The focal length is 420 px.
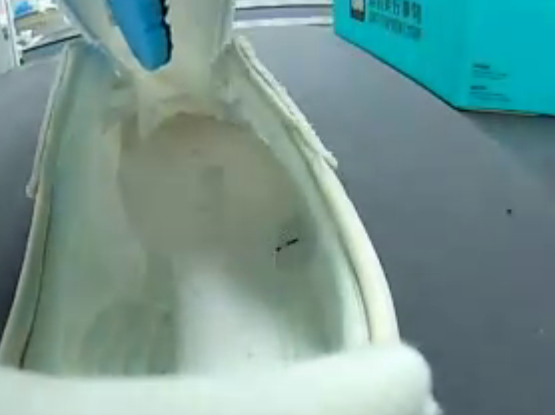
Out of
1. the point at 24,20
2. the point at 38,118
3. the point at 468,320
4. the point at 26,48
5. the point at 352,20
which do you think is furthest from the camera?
the point at 24,20

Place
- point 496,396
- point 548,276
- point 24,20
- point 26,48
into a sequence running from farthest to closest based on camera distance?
point 24,20
point 26,48
point 548,276
point 496,396

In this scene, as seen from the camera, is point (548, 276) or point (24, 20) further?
point (24, 20)

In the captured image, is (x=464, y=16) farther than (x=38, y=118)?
No

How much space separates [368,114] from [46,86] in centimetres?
46.4

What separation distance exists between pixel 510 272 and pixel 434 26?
29.5 cm

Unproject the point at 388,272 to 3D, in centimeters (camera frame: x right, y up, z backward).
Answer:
(5.3, -2.9, -19.4)

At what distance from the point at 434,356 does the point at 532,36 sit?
361 mm

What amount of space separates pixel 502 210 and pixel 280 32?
55.4cm

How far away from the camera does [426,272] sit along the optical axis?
194 millimetres

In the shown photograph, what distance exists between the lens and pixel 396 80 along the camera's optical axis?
448 mm

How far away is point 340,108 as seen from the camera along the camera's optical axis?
0.368 meters

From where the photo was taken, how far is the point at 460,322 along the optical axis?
167 mm

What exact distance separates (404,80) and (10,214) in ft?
1.343

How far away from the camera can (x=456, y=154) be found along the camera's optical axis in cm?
30.0

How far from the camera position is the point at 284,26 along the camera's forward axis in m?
0.746

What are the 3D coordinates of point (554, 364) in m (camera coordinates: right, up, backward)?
(0.125, -0.060, -0.146)

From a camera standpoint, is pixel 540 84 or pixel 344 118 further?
pixel 540 84

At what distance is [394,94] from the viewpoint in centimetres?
40.7

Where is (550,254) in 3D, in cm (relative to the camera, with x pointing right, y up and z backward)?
(15.9, -1.8, -20.7)

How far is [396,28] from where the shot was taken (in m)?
0.465

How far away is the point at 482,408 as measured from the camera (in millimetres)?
132
